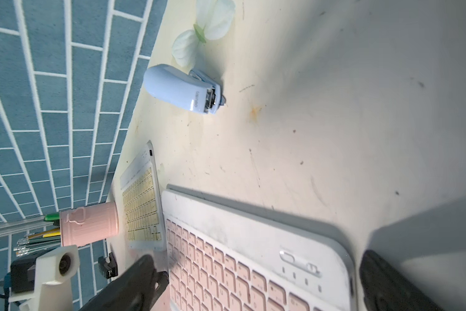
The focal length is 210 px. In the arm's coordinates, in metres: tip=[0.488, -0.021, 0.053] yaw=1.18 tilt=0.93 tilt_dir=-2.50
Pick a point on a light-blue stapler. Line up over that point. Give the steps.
Light-blue stapler: pixel (182, 90)
Going straight down, the gripper lands at: (301, 236)
Offset right in the picture ≈ -0.087 m
Offset up in the picture ≈ 0.084 m
Picture right, in the arm's axes = (cos(yaw), sin(yaw)) = (cos(1.18), sin(1.18)) = (0.381, 0.925)
Picture up, in the arm's axes = (-sin(yaw), cos(yaw)) = (-0.925, 0.381)
Move = offset right × picture right + offset up × picture up = -0.087 × (0.381, 0.925) + 0.084 × (-0.925, 0.381) = (-0.111, -0.048) m
Target = tip + move = (0.488, -0.021) + (-0.111, -0.048) = (0.377, -0.069) m
Length of the move = √((-0.111)² + (-0.048)²) = 0.121 m
Lined up before moving (within 0.02 m)? 0.121 ≥ 0.02, so no
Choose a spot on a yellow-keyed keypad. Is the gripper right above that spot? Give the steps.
Yellow-keyed keypad: pixel (143, 203)
Going straight down, the gripper lands at: (301, 236)
Offset right in the picture ≈ -0.327 m
Offset up in the picture ≈ -0.061 m (measured parallel to the ground, though from here the point appears above the landing spot)
Picture right, in the arm's axes = (cos(yaw), sin(yaw)) = (cos(1.18), sin(1.18)) = (0.381, 0.925)
Picture up, in the arm's axes = (-sin(yaw), cos(yaw)) = (-0.925, 0.381)
Move = offset right × picture right + offset up × picture up = -0.327 × (0.381, 0.925) + (-0.061) × (-0.925, 0.381) = (-0.068, -0.326) m
Target = tip + move = (0.488, -0.021) + (-0.068, -0.326) = (0.420, -0.347) m
Length of the move = √((-0.068)² + (-0.326)²) = 0.333 m
Lined up (within 0.02 m)? 0.333 ≥ 0.02, so no
